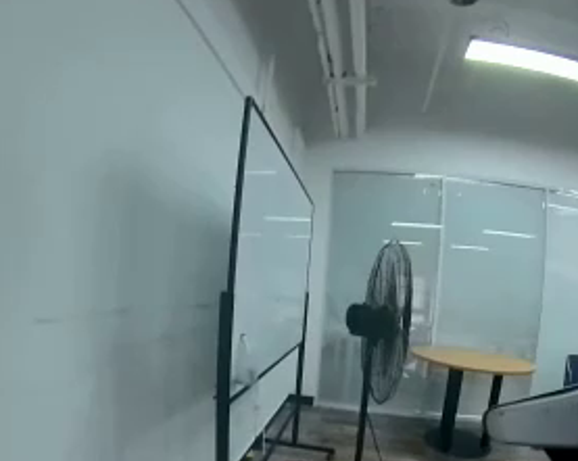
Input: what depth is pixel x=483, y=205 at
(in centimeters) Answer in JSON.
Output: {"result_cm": 265.2}
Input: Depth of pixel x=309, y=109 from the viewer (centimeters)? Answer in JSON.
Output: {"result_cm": 316.2}
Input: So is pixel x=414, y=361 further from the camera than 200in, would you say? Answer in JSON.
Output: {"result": false}
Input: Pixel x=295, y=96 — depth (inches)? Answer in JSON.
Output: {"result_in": 103.0}
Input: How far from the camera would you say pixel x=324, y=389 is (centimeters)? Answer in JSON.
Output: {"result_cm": 264.9}
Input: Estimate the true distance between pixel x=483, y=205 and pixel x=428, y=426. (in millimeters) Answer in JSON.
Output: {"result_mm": 2048}
